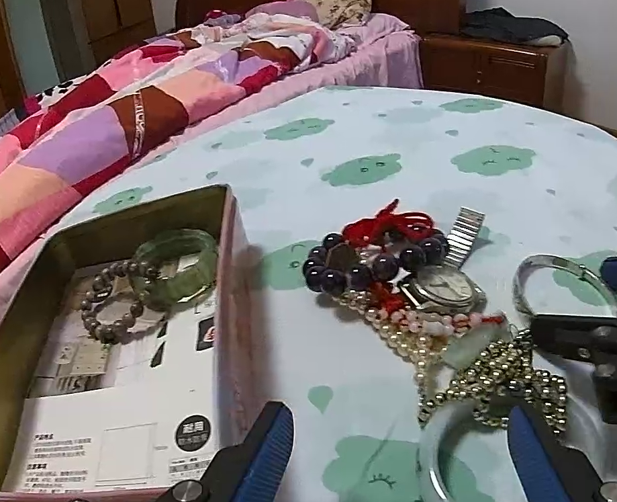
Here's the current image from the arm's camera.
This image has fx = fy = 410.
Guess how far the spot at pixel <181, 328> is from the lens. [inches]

Roughly 8.8 in from the viewpoint.

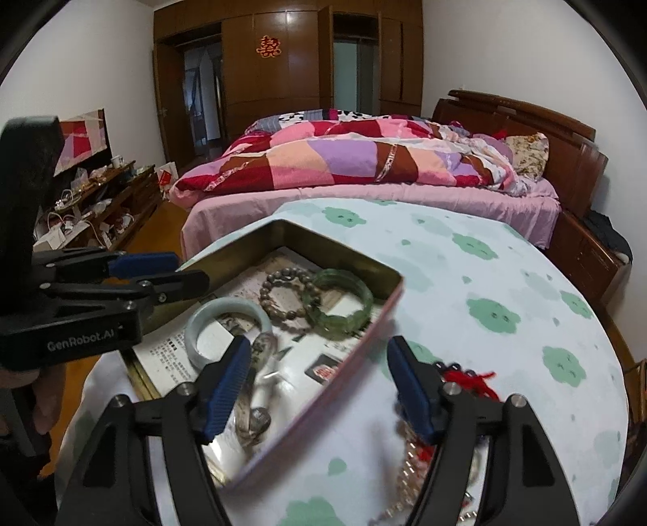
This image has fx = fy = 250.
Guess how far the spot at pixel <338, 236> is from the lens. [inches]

Roughly 11.9 in from the viewpoint.

